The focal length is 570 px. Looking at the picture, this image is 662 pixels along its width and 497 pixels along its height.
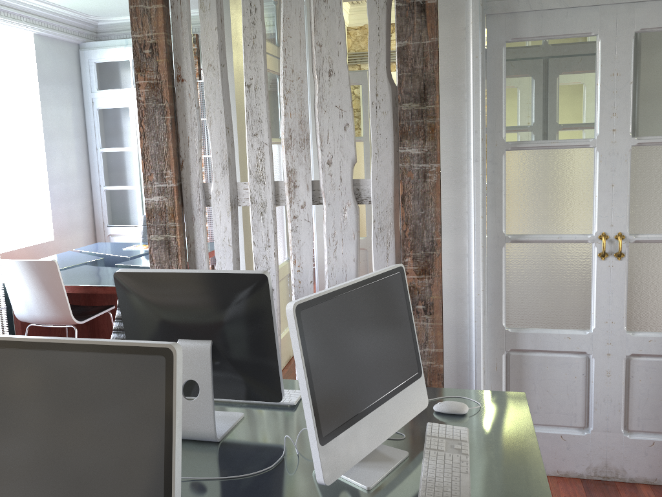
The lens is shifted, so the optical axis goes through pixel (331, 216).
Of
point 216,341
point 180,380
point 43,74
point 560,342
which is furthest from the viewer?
point 43,74

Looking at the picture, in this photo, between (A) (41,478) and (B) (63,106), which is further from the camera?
(B) (63,106)

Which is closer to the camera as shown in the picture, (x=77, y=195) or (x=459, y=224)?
(x=459, y=224)

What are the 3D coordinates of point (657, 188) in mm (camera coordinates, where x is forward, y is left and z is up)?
(2407, -1372, 117)

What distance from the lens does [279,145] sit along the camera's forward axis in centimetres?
406

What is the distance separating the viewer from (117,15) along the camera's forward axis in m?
6.07

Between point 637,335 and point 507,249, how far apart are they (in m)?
0.66

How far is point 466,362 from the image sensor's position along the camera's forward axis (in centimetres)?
262

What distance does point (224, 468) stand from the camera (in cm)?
150

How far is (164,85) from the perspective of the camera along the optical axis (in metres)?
2.77

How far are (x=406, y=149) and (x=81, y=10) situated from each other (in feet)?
15.4

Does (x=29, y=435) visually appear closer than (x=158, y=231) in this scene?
Yes

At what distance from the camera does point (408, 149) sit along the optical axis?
101 inches

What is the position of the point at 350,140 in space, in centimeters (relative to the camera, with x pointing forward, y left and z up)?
(265, -9, 35)

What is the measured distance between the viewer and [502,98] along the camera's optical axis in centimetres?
248

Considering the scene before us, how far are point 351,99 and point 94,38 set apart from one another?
16.6 feet

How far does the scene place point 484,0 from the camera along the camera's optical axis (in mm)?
2434

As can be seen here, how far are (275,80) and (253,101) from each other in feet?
4.36

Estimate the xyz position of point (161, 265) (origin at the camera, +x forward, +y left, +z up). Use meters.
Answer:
(2.90, 0.86, -0.25)

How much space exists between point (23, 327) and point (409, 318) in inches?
140

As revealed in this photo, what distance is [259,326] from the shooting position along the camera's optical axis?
1.63 metres

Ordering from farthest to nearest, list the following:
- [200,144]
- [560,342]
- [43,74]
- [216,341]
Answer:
1. [43,74]
2. [200,144]
3. [560,342]
4. [216,341]

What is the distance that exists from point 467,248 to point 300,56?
1160 millimetres
